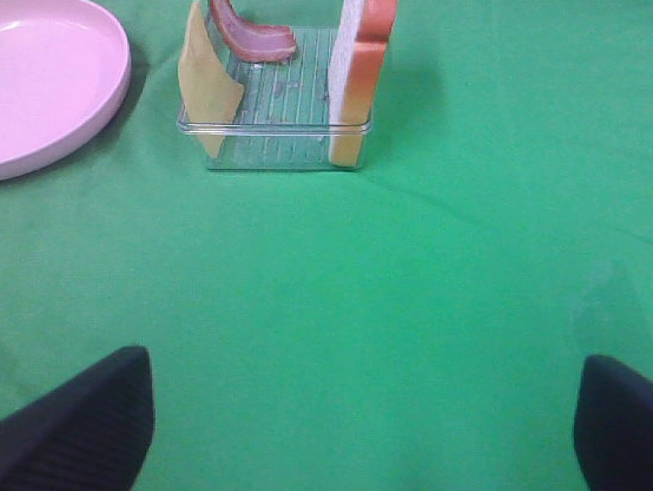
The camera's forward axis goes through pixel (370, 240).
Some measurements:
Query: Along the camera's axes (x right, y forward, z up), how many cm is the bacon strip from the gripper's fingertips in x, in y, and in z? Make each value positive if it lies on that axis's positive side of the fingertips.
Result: (-9.7, 38.5, 19.9)
